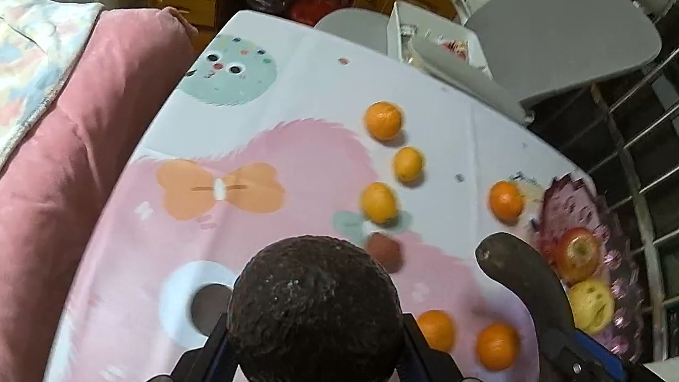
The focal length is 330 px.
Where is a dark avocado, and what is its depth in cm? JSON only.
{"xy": [315, 310], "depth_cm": 8.2}
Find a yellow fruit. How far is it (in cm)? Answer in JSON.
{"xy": [378, 203], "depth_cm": 27.7}
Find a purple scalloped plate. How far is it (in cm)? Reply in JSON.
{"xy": [571, 203], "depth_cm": 32.7}
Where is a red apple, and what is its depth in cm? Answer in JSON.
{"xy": [577, 254], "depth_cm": 29.5}
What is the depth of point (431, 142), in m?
0.356
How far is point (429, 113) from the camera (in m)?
0.375
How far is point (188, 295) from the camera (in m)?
0.238
